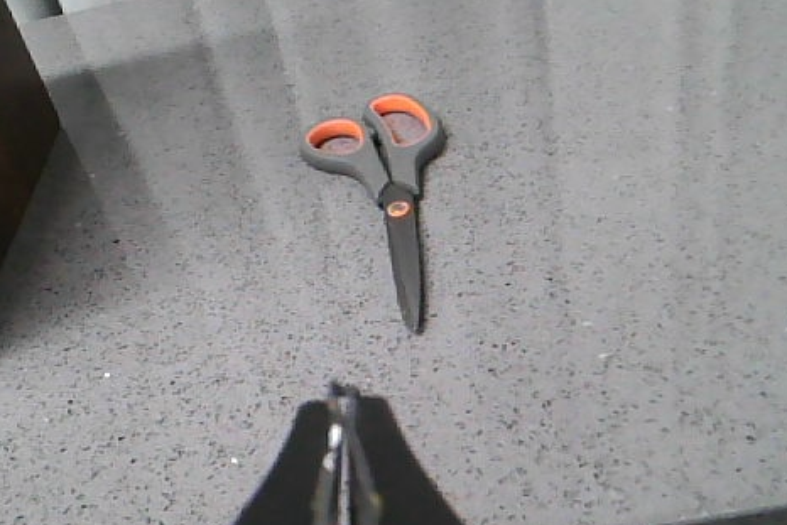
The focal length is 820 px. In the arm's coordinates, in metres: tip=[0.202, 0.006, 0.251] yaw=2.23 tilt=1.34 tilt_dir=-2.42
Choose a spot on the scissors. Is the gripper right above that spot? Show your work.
Scissors: pixel (379, 174)
Spot straight below the gripper: below the image
Error right in the image ≈ -0.010 m
Error up in the image ≈ 0.291 m
Image right, in the arm's axes = (cos(yaw), sin(yaw)) = (cos(2.23), sin(2.23)) = (-0.612, 0.790)
Image up, in the arm's axes = (-sin(yaw), cos(yaw)) = (-0.790, -0.612)
Move = error right · image right + error up · image up = -0.010 · (-0.612, 0.790) + 0.291 · (-0.790, -0.612) = (-0.224, -0.186) m
Goal = tip + move = (0.202, 0.006) + (-0.224, -0.186) = (-0.022, -0.180) m
Length of the move = √((-0.224)² + (-0.186)²) = 0.291 m
Lined up (within 0.02 m)? 0.291 ≥ 0.02, so no
